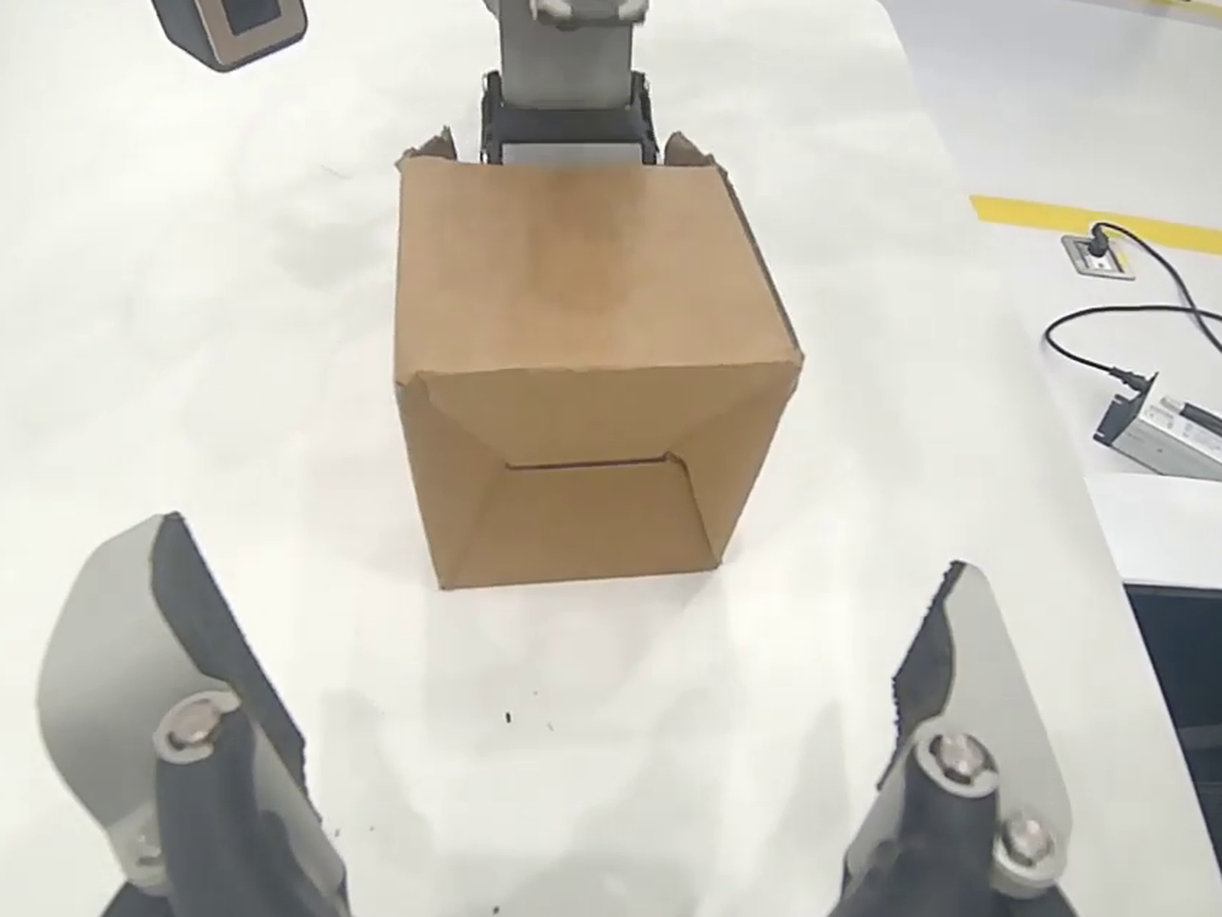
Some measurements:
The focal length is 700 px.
In reality, the carton is 8.0 cm wide.
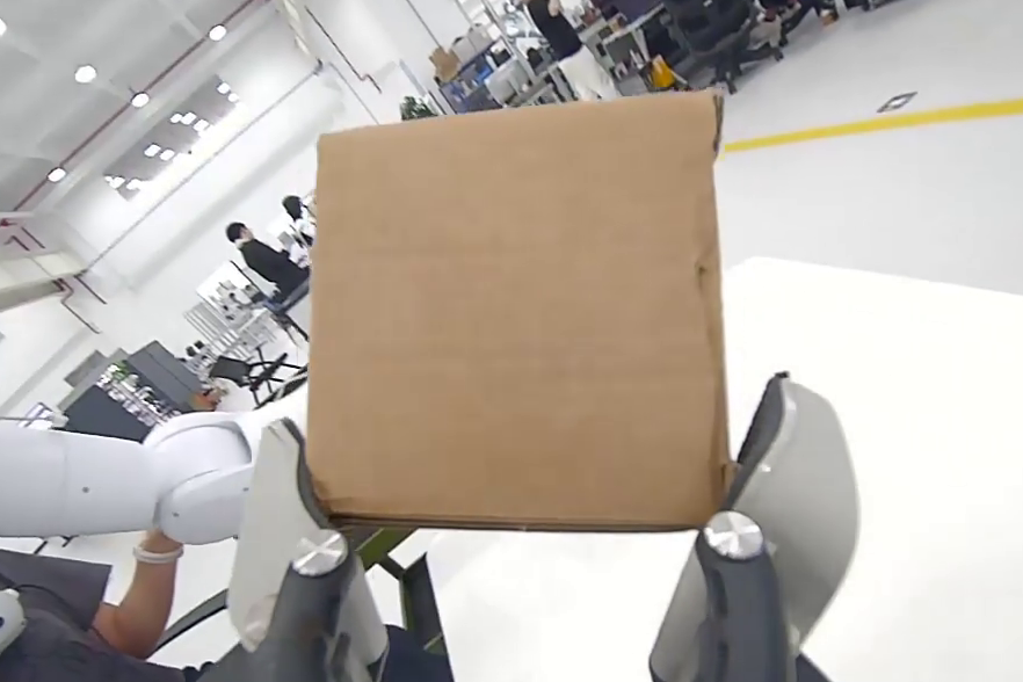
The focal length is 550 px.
In reality, the brown cardboard carton is 7.9 cm wide.
